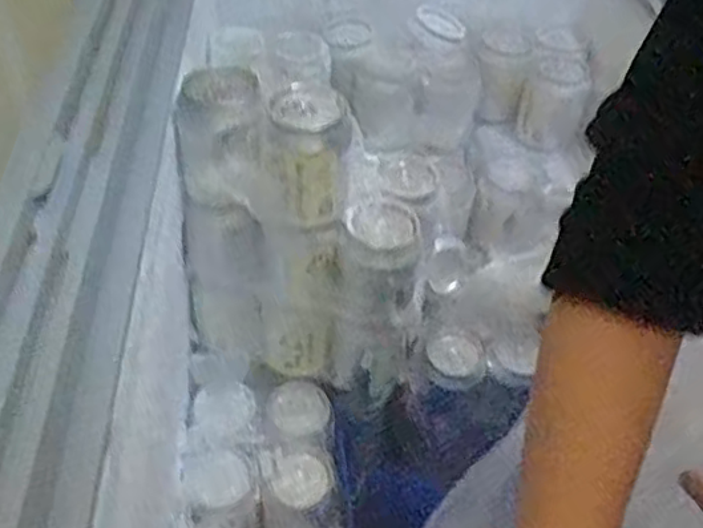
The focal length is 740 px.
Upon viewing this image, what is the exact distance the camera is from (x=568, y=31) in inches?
33.37

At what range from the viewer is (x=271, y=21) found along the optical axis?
2.552 ft

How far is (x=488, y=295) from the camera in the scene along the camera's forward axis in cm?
74.2

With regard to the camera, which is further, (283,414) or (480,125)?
(480,125)

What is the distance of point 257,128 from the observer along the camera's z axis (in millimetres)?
511

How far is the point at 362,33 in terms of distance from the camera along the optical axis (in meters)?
0.79

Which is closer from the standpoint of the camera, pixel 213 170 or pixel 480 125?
pixel 213 170

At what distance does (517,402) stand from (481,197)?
0.23 metres

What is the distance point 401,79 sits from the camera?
80.5cm

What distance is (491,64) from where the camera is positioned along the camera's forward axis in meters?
0.83

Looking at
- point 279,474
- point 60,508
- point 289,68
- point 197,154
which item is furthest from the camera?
point 289,68

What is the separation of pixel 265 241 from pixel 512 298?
0.28 metres

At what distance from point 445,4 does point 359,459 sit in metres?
0.49

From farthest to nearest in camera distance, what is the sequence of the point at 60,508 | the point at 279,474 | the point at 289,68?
the point at 289,68 > the point at 279,474 > the point at 60,508

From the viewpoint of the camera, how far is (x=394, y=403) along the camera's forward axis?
71.1cm

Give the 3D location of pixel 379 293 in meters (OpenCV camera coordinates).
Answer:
(0.021, 0.022, 0.572)

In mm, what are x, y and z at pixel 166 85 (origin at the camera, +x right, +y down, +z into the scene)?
(-159, -153, 627)

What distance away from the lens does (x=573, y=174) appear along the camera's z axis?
2.594 ft

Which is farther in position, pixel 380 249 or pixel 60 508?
pixel 380 249

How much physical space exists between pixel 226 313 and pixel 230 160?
17.5cm

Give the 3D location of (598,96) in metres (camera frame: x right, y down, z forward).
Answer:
(0.261, -0.177, 0.786)

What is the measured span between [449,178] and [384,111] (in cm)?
10.2

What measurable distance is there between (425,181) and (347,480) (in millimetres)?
277
